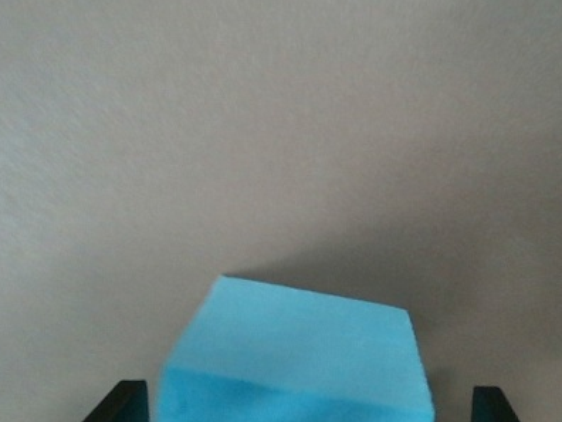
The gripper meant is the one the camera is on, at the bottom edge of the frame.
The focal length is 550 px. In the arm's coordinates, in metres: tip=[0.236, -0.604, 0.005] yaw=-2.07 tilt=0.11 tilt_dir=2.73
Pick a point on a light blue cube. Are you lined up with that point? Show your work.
Light blue cube: at (290, 419)
Spot straight below the gripper: (310, 413)
Offset right in the image ≈ -0.001 m
Offset up in the image ≈ 0.023 m
Image right, in the arm's axes = (cos(yaw), sin(yaw)) = (cos(-2.07), sin(-2.07)) = (-0.479, -0.878)
Image up, in the arm's axes = (-sin(yaw), cos(yaw)) = (0.878, -0.479)
Move = offset right * image right + offset up * image up = -0.001 * (-0.479, -0.878) + 0.023 * (0.878, -0.479) = (0.021, -0.010) m
Goal = tip + move = (0.236, -0.604) + (0.021, -0.010) = (0.257, -0.614) m
Length of the move = sqrt(0.021^2 + (-0.010)^2) = 0.023 m
Lined up (within 0.02 m)? 0.023 >= 0.02, so no
